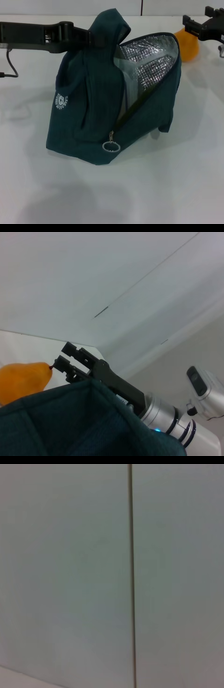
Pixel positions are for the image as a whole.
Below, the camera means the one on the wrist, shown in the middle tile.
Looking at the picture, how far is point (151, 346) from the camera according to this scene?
1294 millimetres

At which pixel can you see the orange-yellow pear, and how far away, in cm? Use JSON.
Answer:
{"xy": [22, 381], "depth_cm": 38.6}

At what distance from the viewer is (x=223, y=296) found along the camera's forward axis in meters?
1.177

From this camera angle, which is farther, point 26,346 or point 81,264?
point 26,346

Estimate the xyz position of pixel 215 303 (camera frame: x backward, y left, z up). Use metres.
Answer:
(-1.209, -0.422, 0.166)

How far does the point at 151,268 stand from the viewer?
2.034ft

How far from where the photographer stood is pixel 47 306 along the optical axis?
1.734 feet

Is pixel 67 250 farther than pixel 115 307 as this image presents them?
No

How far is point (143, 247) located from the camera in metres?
0.527

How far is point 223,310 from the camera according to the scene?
1.423 meters

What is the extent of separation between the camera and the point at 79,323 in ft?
2.196

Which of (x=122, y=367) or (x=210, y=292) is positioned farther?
(x=122, y=367)

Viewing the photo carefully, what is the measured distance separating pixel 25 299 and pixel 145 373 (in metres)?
1.249

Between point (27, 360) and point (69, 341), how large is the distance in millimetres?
212

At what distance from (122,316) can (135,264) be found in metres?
0.231

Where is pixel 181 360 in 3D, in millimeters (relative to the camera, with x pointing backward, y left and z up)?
(-1592, -379, -89)

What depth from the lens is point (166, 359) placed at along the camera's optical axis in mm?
1619

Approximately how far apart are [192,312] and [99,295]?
645 millimetres
